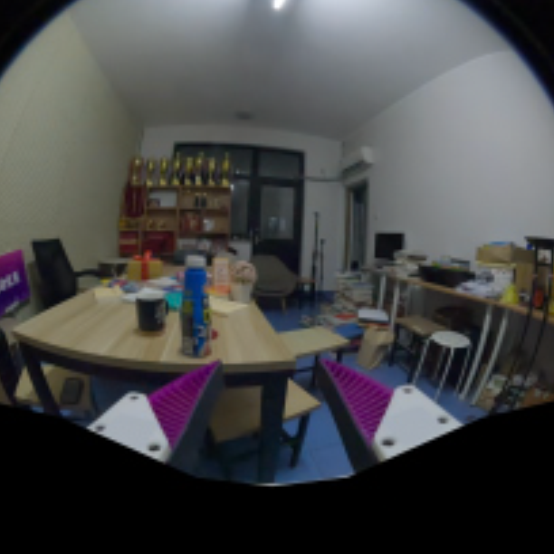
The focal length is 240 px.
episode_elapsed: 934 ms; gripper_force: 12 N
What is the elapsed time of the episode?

934 ms

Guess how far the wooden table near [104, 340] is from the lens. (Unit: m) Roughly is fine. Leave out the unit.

0.5

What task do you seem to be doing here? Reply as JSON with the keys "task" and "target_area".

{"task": "approaching a table with an open gripper, possibly to pick something up", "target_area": "wooden tabletop with a bottle and a mug"}

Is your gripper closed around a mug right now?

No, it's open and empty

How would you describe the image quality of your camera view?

Low resolution and slightly blurry, with fisheye distortion

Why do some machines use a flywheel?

A flywheel stores rotational energy and helps keep a machine's speed steady.

